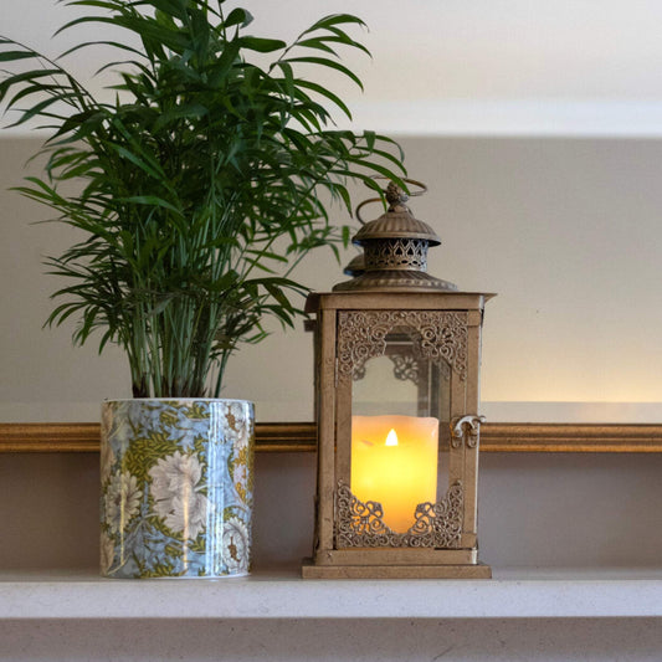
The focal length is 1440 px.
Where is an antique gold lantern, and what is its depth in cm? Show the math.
Location: (395, 411)
Opposite edges: (395, 188), (395, 575)
Size in pixels = 575 − 188 = 387 px
Actual size ≈ 31.2 cm
Depth = focal length × actual size ÷ size in pixels = 1440 × 31.2 ÷ 387 = 116.1 cm
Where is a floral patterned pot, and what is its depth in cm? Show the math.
Location: (175, 487)
Opposite edges: (169, 576), (183, 399)
Size in pixels = √((183 − 169)² + (576 − 399)²) = 178 px
Actual size ≈ 14.0 cm
Depth = focal length × actual size ÷ size in pixels = 1440 × 14.0 ÷ 178 = 113.3 cm
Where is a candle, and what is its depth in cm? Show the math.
Location: (395, 465)
Opposite edges: (389, 416), (404, 532)
Size in pixels = √((404 − 389)² + (532 − 416)²) = 117 px
Actual size ≈ 9.4 cm
Depth = focal length × actual size ÷ size in pixels = 1440 × 9.4 ÷ 117 = 115.7 cm
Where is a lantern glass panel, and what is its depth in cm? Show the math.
Location: (400, 429)
Opposite edges: (398, 530), (405, 327)
Size in pixels = √((405 − 398)² + (530 − 327)²) = 203 px
Actual size ≈ 16.5 cm
Depth = focal length × actual size ÷ size in pixels = 1440 × 16.5 ÷ 203 = 117.0 cm
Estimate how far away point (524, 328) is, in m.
1.304
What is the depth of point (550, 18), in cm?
135.2
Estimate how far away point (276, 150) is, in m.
1.186
